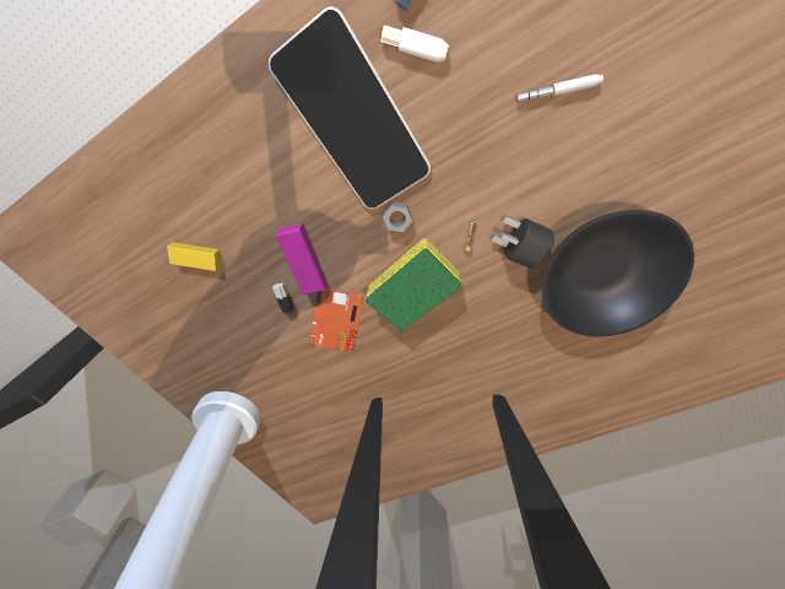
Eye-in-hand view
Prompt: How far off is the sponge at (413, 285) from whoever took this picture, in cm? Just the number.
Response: 40.6

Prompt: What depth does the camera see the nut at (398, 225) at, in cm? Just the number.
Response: 39.9

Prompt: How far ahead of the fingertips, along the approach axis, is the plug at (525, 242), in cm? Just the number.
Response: 24.5

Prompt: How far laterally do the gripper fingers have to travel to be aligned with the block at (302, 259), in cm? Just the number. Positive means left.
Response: +11.2

